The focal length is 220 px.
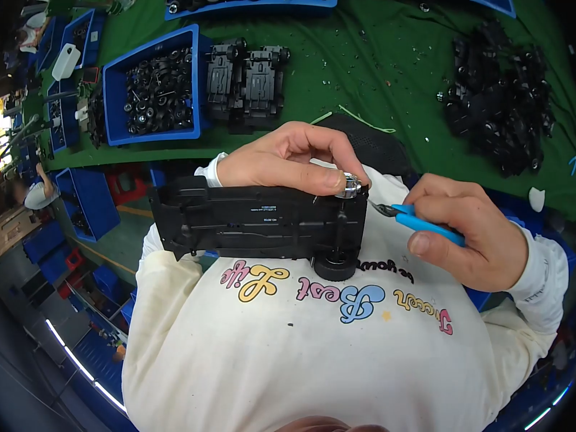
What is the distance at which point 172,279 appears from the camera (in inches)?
9.71

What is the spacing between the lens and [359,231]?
0.19 m

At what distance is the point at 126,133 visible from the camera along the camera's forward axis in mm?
677

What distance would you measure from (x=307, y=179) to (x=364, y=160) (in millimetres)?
239

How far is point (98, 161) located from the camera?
86.0cm

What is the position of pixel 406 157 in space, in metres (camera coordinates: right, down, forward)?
(0.210, -0.100, 0.341)

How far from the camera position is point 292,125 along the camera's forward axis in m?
0.18

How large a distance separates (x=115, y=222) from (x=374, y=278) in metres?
1.98

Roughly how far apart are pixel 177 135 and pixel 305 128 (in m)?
0.51

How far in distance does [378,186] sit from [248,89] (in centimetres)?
39.6

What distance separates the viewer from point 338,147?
173mm

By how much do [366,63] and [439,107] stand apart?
227 millimetres

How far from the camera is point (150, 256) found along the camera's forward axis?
25.9 centimetres

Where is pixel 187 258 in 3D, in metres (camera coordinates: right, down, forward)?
(-0.144, 0.063, 0.295)

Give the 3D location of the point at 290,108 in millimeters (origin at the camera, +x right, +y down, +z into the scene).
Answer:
(9, -285, 545)

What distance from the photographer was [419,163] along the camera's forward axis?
1.702 feet

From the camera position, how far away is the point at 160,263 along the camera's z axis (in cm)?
24.8
